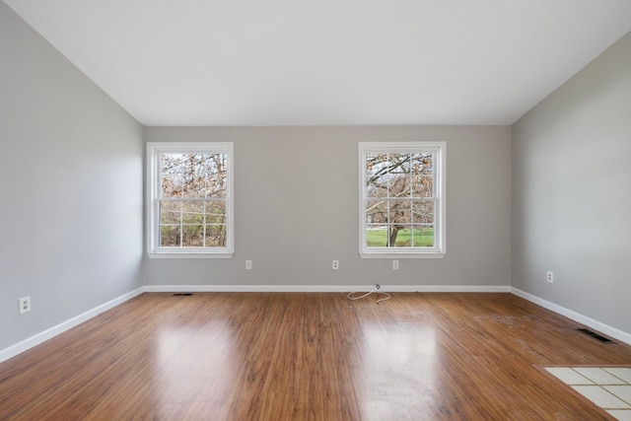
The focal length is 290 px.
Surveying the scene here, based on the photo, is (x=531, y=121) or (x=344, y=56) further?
(x=531, y=121)

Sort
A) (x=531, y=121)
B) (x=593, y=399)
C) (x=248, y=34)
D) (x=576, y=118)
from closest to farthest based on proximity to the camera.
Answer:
(x=593, y=399) → (x=248, y=34) → (x=576, y=118) → (x=531, y=121)

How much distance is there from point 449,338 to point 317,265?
6.19 ft

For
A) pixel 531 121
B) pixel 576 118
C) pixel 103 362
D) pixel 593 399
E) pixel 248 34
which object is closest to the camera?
pixel 593 399

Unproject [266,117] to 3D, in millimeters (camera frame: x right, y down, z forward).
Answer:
(-641, -1217, 3846)

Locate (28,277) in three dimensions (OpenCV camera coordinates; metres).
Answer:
(-2.36, 0.55, 2.41)

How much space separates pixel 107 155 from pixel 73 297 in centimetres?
156

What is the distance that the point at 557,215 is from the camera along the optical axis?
325 centimetres

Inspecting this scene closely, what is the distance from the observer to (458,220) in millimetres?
4004

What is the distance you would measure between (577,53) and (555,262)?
213 cm

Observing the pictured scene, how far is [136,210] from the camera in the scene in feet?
12.7

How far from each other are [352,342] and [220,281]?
2261 millimetres

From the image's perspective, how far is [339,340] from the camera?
8.21 ft

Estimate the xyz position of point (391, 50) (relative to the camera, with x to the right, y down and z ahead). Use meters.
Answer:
(0.72, -1.50, 2.75)

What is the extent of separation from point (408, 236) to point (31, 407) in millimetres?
3893

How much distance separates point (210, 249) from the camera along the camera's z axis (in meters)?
4.08

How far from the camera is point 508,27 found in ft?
8.13

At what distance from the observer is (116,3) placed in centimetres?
227

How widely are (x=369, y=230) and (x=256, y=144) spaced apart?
196 cm

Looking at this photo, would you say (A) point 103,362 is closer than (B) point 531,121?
Yes

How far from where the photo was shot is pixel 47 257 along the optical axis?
2.59 m

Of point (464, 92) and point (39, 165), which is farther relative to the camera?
point (464, 92)

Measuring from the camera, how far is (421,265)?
4.02m
